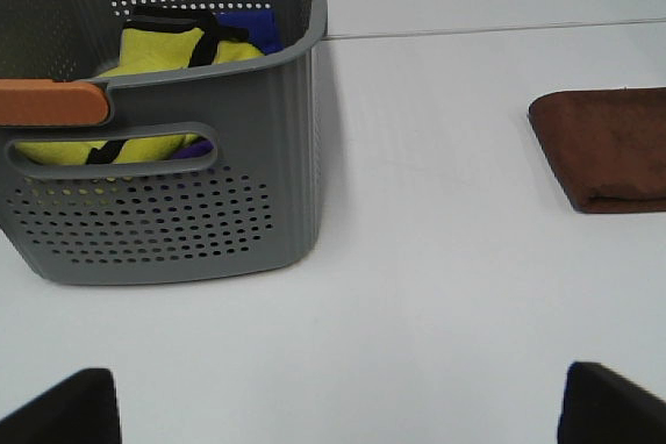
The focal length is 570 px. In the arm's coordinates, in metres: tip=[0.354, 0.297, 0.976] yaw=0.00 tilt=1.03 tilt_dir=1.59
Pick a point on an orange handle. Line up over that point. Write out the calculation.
Orange handle: pixel (38, 102)
Where the gripper would land: below the image
Gap right in the image ≈ -0.150 m
Gap up in the image ≈ 0.188 m
Image right, in the arm's axes = (cos(yaw), sin(yaw)) = (cos(0.00), sin(0.00)) = (1.000, 0.000)
Image up, in the arm's axes = (-sin(yaw), cos(yaw)) = (0.000, 1.000)
Move = gap right * image right + gap up * image up = -0.150 * (1.000, 0.000) + 0.188 * (0.000, 1.000) = (-0.150, 0.188) m
Target = tip + move = (0.354, 0.297) + (-0.150, 0.188) = (0.204, 0.485) m
Distance to move = sqrt((-0.150)^2 + 0.188^2) = 0.241 m
Lined up to begin with (within 0.02 m)? 0.241 >= 0.02, so no
